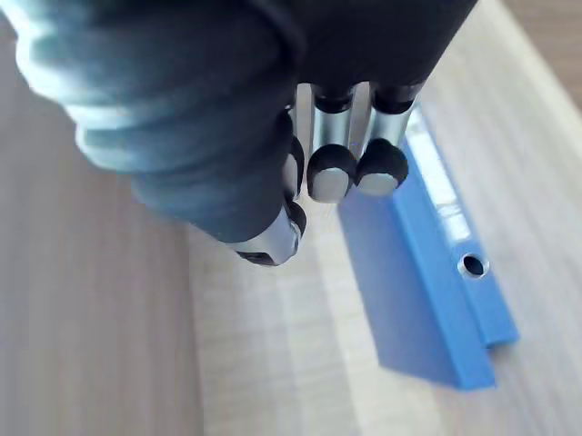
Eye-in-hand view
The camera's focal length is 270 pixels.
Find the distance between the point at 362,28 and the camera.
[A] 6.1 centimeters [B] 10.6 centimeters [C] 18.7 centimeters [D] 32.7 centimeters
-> A
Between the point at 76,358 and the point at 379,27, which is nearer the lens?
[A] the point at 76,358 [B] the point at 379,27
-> B
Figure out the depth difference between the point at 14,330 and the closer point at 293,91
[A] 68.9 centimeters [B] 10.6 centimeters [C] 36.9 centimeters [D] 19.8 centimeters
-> B
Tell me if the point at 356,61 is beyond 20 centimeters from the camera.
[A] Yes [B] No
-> B
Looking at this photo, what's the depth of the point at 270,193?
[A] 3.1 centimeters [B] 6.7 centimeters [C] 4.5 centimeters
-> B
